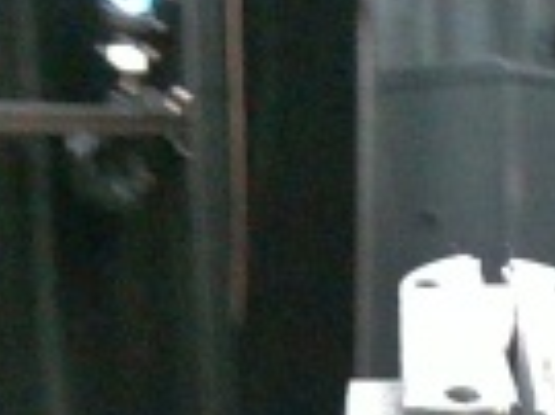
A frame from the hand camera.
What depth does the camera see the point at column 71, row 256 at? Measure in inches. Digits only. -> 60.0
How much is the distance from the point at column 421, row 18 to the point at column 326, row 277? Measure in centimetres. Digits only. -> 109.0
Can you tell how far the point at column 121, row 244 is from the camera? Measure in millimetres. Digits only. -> 1597
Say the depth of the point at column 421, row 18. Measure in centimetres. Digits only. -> 237.9
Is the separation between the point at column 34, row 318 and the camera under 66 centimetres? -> No.
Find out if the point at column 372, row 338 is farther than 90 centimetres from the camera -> Yes.
